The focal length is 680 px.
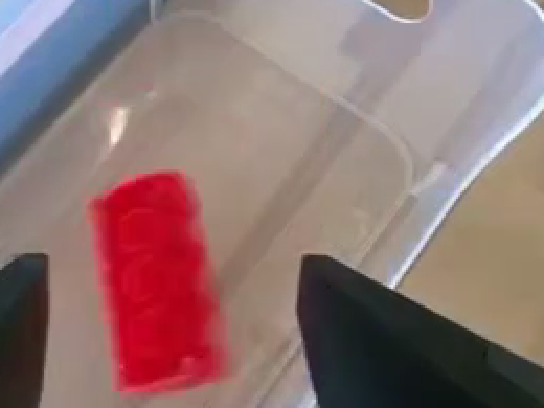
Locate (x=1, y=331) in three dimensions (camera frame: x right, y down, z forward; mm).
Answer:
(-31, 15, 73)

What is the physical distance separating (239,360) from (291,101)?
103mm

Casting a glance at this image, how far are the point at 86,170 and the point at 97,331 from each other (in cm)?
6.1

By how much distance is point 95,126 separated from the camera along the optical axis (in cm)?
25.8

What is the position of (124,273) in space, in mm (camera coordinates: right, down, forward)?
(-49, 23, 220)

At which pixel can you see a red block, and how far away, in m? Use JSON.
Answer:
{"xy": [157, 281], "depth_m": 0.216}

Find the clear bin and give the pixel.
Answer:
(455, 72)

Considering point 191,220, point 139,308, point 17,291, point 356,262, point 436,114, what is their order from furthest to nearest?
1. point 436,114
2. point 356,262
3. point 191,220
4. point 139,308
5. point 17,291

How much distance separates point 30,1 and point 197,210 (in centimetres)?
9.9

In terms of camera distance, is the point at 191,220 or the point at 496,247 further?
the point at 496,247

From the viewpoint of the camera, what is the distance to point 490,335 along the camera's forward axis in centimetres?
25.7

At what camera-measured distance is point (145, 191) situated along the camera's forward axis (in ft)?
0.781

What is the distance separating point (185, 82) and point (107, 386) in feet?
0.396

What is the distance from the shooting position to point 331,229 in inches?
10.24

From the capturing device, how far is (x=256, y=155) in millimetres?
265

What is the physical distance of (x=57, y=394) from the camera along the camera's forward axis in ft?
0.740

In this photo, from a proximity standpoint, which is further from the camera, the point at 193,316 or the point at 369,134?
the point at 369,134

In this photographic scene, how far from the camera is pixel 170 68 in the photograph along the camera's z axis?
27.1 cm

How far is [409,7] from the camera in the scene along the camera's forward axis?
30.1 cm
